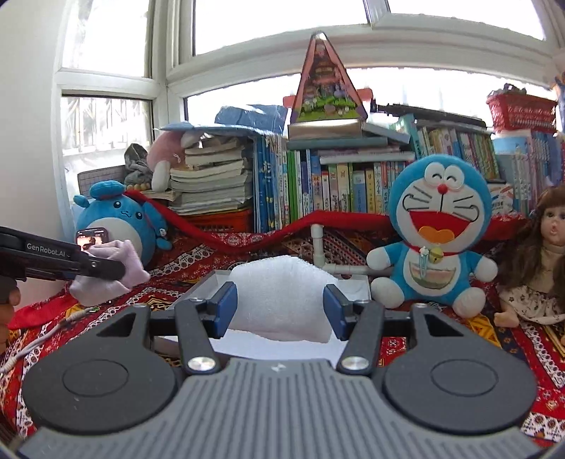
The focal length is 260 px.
[request] In terms of distance to the camera, which is greater: the point at (x=297, y=314) or the point at (x=321, y=156)?
[reply] the point at (x=321, y=156)
[request] How far are the point at (x=321, y=156) and the point at (x=204, y=22) from each other? In inches, please.
[reply] 29 inches
[request] Determine whether the point at (x=88, y=116) or the point at (x=475, y=138) is closer to the camera.
[reply] the point at (x=475, y=138)
